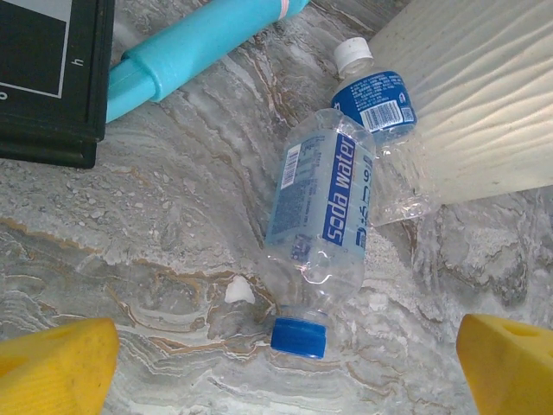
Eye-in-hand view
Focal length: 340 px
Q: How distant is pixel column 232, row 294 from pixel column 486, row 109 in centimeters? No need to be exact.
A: About 23 centimeters
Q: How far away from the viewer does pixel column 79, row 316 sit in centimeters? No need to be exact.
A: About 17 centimeters
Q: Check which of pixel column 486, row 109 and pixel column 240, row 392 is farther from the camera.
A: Pixel column 486, row 109
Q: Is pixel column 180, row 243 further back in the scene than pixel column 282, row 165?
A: No
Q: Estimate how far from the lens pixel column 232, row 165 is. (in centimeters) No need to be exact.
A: About 24 centimeters
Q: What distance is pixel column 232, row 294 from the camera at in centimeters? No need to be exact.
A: About 22 centimeters
